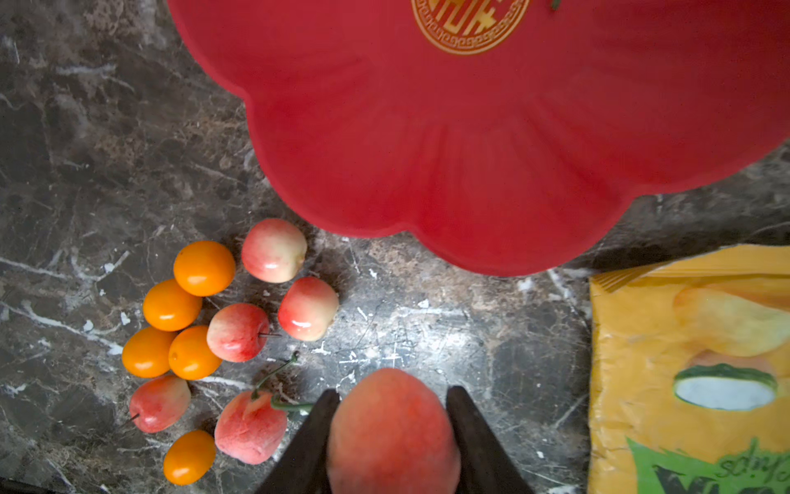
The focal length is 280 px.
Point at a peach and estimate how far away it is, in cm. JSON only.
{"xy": [391, 450], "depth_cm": 6.7}
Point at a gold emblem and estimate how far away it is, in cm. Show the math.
Location: (465, 26)
Endpoints: (419, 27), (515, 27)
Apparent size = 515 - 419 = 96 px
Actual size ≈ 4.9 cm
Distance = focal length · actual size / apparent size = 280 · 4.9 / 96 = 14.3 cm
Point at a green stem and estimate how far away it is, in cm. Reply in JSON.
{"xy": [294, 357], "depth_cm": 19.9}
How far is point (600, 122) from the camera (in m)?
0.127
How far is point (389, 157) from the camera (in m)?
0.145
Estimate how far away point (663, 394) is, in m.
0.146
